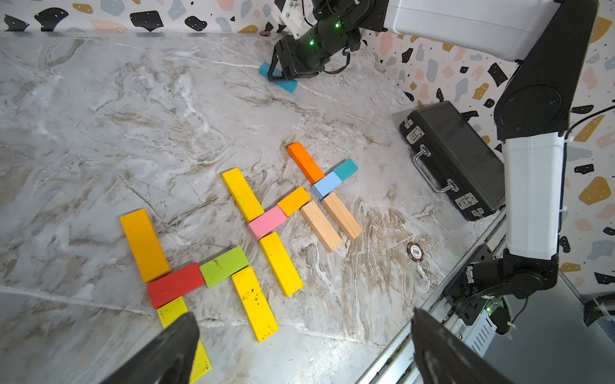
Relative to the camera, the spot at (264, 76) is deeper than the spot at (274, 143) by 0.074 m.
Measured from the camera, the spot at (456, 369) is 0.065 m away.
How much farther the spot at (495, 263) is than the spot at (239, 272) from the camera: 0.104 m.
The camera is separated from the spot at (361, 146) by 0.529 m.
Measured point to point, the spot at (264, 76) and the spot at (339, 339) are 0.531 m apart.
